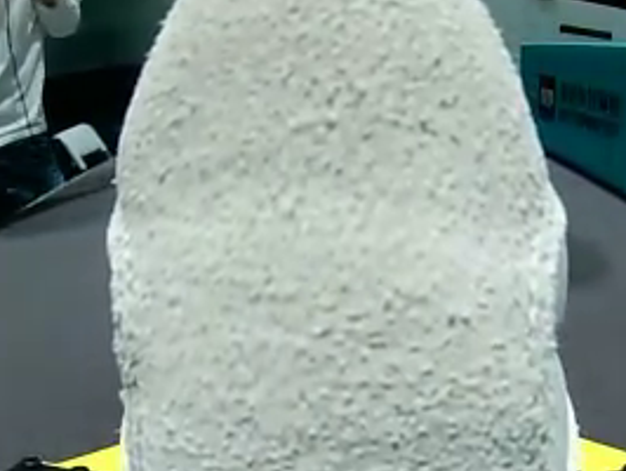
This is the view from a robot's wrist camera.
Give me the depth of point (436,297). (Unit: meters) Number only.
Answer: 0.059
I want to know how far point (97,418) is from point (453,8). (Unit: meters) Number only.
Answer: 0.180
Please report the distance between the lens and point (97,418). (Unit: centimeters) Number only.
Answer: 17.1
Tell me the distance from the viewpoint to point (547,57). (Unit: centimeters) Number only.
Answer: 54.2
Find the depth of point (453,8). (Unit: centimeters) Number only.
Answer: 6.5
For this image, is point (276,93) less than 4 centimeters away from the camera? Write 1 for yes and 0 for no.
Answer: 0
